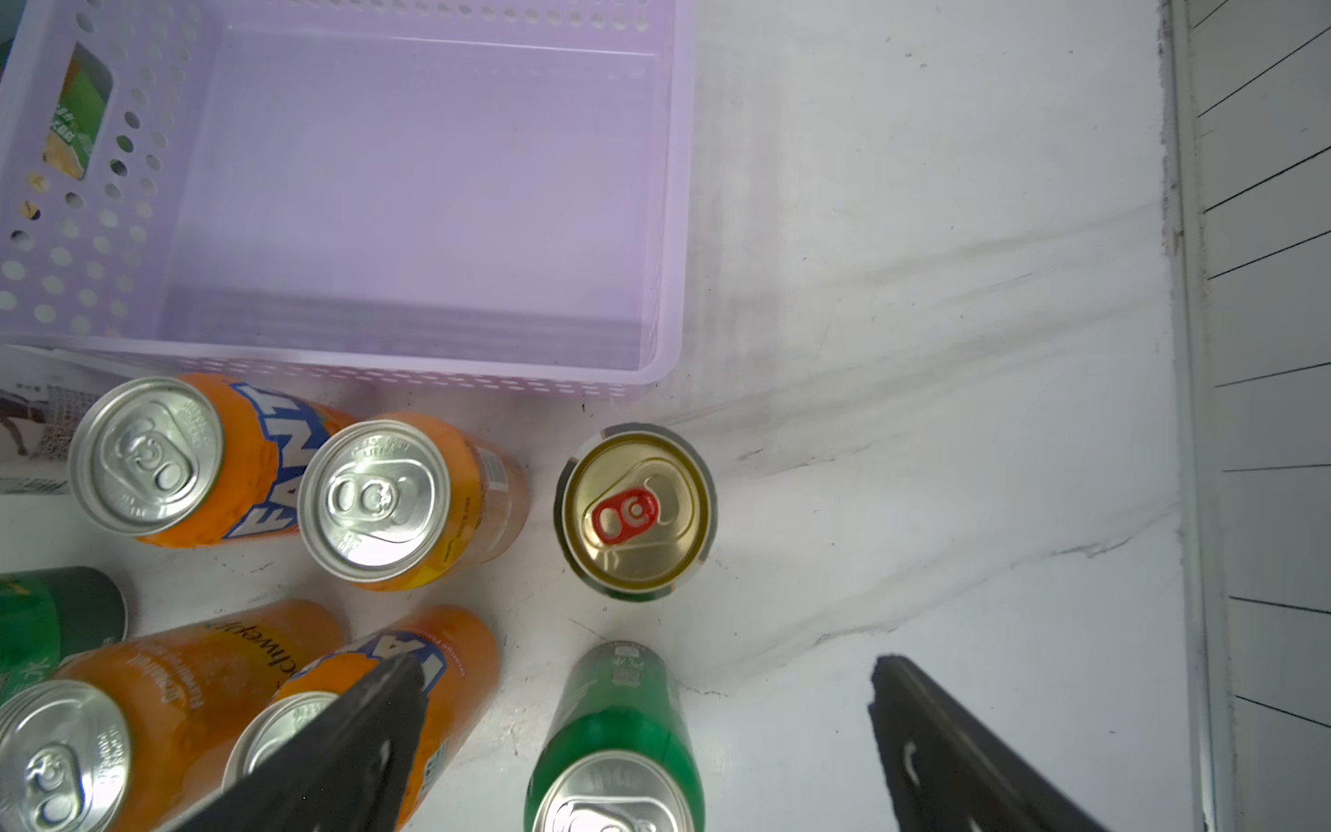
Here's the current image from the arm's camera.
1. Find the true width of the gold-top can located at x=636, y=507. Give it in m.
Something like 0.060 meters.
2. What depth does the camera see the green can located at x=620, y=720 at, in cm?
Around 17.2 centimeters.
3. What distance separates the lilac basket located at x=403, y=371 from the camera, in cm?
Close to 22.3 centimeters.
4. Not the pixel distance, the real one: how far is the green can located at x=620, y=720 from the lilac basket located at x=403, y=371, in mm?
Looks like 172 millimeters.
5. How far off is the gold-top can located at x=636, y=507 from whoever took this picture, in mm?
About 172 millimeters.
